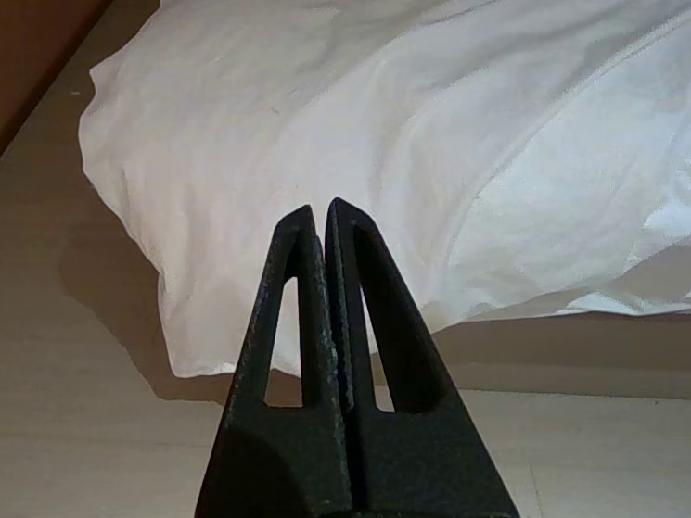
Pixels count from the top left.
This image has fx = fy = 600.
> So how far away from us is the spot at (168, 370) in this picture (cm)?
Approximately 104.9 cm.
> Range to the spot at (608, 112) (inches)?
Approximately 23.6 in.
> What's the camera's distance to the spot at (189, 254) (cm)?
Approximately 68.9 cm.
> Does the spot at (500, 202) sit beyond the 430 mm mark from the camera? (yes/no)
Yes.
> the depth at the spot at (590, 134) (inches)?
Approximately 23.6 in.
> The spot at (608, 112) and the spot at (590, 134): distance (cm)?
Approximately 2.6 cm.
